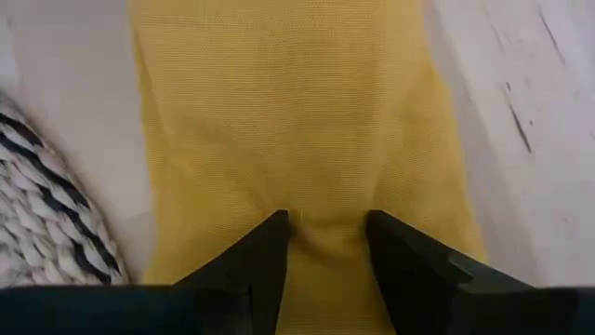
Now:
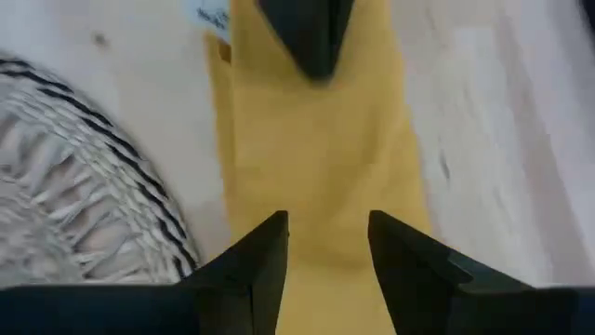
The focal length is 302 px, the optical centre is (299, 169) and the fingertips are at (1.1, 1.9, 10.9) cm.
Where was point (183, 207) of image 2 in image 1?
[113, 218]
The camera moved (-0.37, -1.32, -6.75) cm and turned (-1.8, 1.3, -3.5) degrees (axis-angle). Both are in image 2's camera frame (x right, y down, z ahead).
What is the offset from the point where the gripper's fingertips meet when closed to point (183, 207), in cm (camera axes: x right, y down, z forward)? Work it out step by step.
Match in image 1: (113, 218)
Lens distortion: small
Without the rotation = (113, 218) rotated by (1.8, -1.3, 3.5) degrees = (102, 197)
Parallax in x = 102 − 183 = -81 px
Pixels from centre = 102 − 299 = -197 px
Depth = (focal length × move right − pixels from centre × move ahead) / parallax = (302 × (-0.37) − (-197) × (-6.75)) / (-81) = (-111.74 − 1329.75) / (-81) = -1441.49 / (-81) = 17.8 cm
Right of the camera = (x − centre x) × depth / focal length = (183 − 299) × 17.8 / 302 = -6.8 cm
Down from the camera = (y − centre y) × depth / focal length = (207 − 169) × 17.8 / 302 = 2.2 cm
From the fingertips = (right, down, depth) − fingertips = (-6.8, 2.2, 17.8) − (1.1, 1.9, 10.9) = (-7.9, 0.3, 6.9) cm
Between the fingers? no
